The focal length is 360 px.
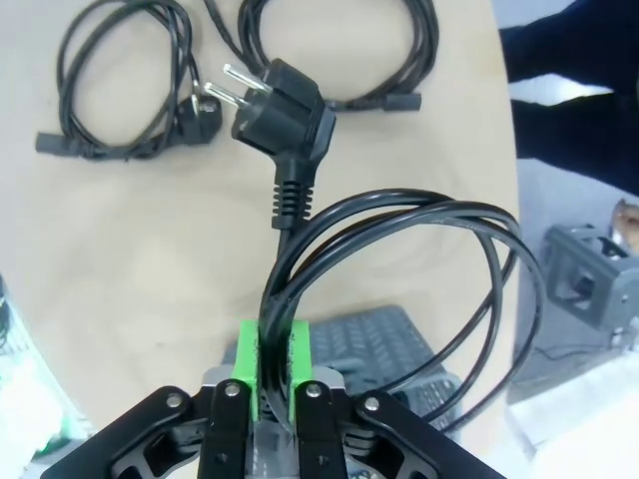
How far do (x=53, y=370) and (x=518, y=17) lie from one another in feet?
5.03

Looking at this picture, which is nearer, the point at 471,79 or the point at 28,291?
the point at 471,79

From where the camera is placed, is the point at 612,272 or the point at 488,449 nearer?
the point at 488,449

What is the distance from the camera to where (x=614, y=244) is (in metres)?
1.15

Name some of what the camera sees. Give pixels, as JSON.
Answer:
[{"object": "held cable", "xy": [399, 214]}]

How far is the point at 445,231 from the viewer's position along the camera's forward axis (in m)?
0.34

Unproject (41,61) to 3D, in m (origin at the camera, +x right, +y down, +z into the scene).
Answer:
(-0.275, -0.185, 0.244)

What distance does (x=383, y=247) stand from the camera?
34.4 cm

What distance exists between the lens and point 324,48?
273 millimetres

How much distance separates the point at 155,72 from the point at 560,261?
1.59 m

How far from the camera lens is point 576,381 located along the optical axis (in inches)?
63.74

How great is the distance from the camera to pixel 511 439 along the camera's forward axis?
1.44 m

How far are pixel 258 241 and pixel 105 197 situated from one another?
15.7 centimetres

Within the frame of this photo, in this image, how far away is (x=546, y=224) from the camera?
1309 mm

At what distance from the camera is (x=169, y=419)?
3.33 inches

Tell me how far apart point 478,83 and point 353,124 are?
0.13 meters

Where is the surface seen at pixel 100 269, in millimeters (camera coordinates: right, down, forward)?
(-228, 21, 328)

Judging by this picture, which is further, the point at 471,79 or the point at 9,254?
the point at 9,254
